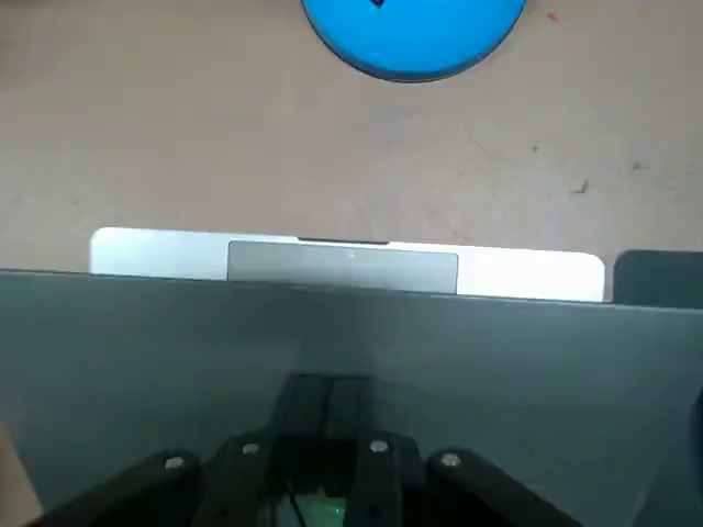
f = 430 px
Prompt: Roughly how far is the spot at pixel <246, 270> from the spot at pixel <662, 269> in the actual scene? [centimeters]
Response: 24.7cm

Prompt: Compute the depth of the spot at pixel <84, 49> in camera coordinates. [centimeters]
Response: 26.1cm

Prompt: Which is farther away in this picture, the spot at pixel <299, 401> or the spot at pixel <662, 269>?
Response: the spot at pixel <662, 269>

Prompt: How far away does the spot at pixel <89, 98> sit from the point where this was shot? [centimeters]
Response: 26.1cm

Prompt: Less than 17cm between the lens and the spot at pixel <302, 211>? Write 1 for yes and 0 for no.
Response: 0

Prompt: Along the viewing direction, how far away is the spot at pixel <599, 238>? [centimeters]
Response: 25.1cm

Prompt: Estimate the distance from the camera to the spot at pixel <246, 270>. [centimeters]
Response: 25.3cm

